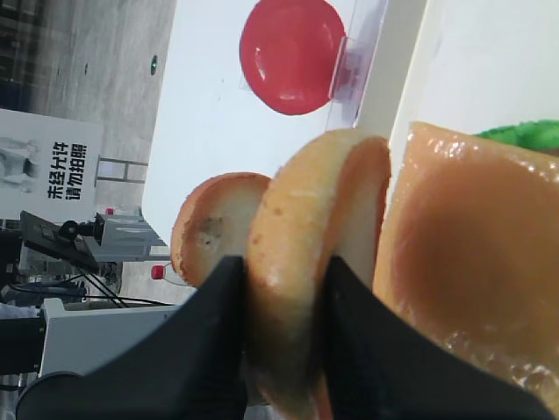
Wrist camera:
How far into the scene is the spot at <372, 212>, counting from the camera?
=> Roughly 15.0 centimeters from the viewpoint.
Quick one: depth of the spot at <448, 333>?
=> Its depth is about 16.5 centimeters.
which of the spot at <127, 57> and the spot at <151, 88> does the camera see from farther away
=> I think the spot at <127, 57>.
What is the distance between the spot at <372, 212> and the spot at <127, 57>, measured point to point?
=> Roughly 402.7 centimeters.
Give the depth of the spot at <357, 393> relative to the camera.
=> It's about 7.3 centimeters away.
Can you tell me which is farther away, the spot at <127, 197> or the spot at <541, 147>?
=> The spot at <127, 197> is further away.
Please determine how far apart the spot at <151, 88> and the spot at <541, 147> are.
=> About 327.7 centimeters, straight-line.
